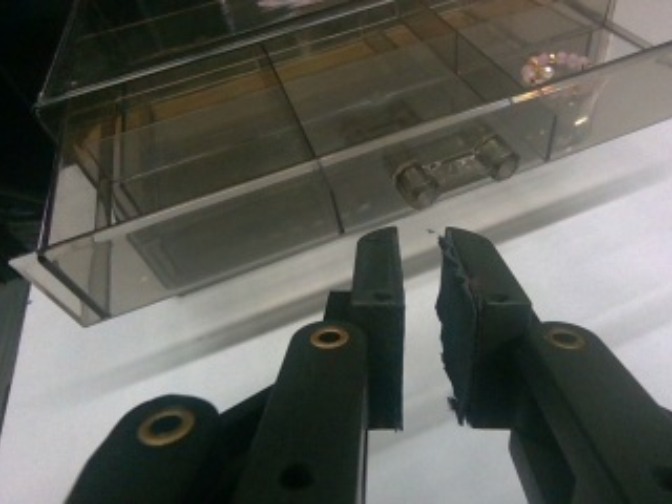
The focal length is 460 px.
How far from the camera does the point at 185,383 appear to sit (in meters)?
0.201

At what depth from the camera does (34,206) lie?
1200 millimetres

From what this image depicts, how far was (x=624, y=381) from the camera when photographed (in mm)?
58

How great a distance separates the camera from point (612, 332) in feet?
0.563

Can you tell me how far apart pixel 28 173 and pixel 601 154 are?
131.1cm

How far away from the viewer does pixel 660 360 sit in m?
0.161

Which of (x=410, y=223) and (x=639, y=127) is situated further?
(x=410, y=223)

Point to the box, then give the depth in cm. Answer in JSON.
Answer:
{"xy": [353, 116], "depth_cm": 19.9}

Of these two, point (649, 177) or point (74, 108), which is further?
point (649, 177)

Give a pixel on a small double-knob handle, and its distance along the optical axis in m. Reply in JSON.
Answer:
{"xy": [454, 171], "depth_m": 0.129}

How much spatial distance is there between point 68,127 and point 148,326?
9.9 cm

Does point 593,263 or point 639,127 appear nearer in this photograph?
point 639,127

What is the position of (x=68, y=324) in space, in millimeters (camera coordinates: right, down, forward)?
(-132, 36, 238)

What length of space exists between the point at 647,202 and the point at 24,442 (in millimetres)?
300

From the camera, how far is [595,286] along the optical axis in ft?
0.612

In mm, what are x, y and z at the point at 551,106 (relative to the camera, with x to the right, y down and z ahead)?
(63, -43, 128)

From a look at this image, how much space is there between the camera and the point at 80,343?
0.749ft

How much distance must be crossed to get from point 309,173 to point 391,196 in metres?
0.027

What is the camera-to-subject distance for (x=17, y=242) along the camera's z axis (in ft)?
4.050
